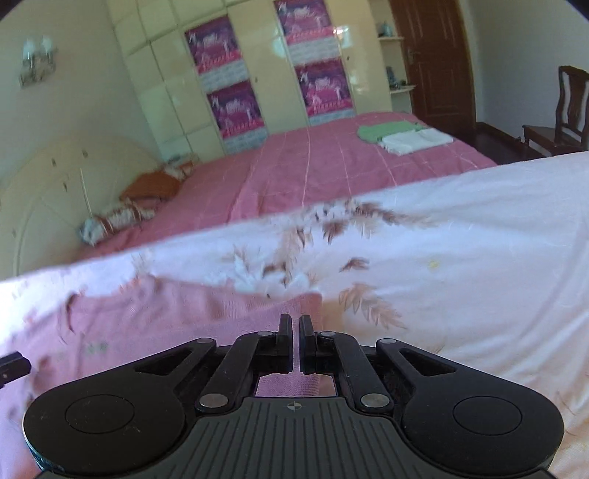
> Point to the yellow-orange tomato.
This image doesn't seem to have a yellow-orange tomato in it.
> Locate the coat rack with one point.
This photo doesn't show any coat rack.
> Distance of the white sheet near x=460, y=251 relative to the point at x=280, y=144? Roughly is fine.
5 feet
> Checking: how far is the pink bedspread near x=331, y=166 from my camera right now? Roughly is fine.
3 feet
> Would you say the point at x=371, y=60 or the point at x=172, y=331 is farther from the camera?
The point at x=371, y=60
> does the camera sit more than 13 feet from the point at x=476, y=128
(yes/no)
No
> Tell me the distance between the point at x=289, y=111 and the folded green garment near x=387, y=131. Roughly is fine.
4 feet
